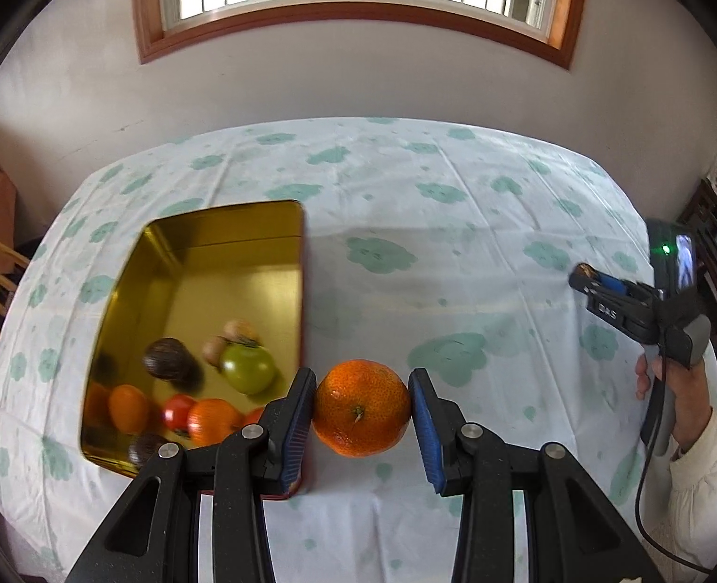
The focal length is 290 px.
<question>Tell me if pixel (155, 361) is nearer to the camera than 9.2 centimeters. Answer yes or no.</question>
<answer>No</answer>
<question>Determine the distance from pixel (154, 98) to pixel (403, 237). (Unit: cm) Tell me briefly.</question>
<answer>distance from pixel (154, 98) to pixel (403, 237) is roughly 113.7 centimeters</answer>
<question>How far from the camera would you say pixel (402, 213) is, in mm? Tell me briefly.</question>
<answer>From where the picture was taken, pixel (402, 213) is about 320 millimeters away.</answer>
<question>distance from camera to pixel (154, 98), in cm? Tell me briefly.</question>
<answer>The range from the camera to pixel (154, 98) is 70.3 centimeters.</answer>
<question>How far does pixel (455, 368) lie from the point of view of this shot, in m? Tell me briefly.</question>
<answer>The camera sees pixel (455, 368) at a depth of 0.214 meters.</answer>
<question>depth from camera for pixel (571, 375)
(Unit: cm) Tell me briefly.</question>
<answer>The range from the camera to pixel (571, 375) is 20.6 centimeters.</answer>
